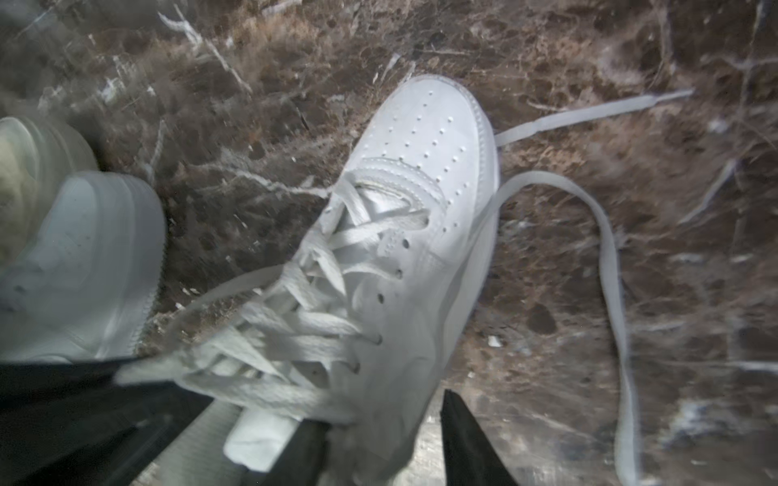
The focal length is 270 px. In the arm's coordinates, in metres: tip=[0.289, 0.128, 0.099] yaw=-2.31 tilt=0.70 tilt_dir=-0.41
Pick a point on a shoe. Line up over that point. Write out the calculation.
Shoe: at (79, 286)
Spot straight below the gripper: (422, 359)
Error right in the picture ≈ -0.239 m
Error up in the picture ≈ 0.044 m
Picture right, in the arm's axes = (cos(yaw), sin(yaw)) = (cos(-2.31), sin(-2.31)) = (-0.674, -0.739)
Picture up, in the arm's axes = (-sin(yaw), cos(yaw)) = (0.739, -0.674)
Move = error right × picture right + error up × picture up = -0.239 × (-0.674, -0.739) + 0.044 × (0.739, -0.674) = (0.194, 0.147) m
Target = tip + move = (0.289, 0.128) + (0.194, 0.147) = (0.483, 0.275) m
Distance to move = √(0.194² + 0.147²) = 0.243 m
Lined up already (within 0.02 m)? 0.243 ≥ 0.02, so no
